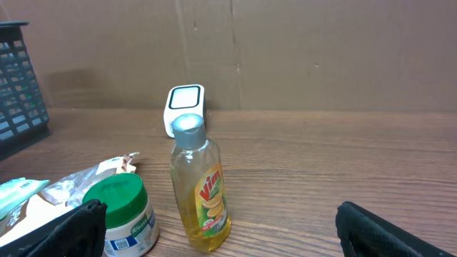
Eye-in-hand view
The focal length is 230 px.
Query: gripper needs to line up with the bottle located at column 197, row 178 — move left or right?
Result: left
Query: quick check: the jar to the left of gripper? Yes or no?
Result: Yes.
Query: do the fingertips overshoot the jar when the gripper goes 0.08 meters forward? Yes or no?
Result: No.
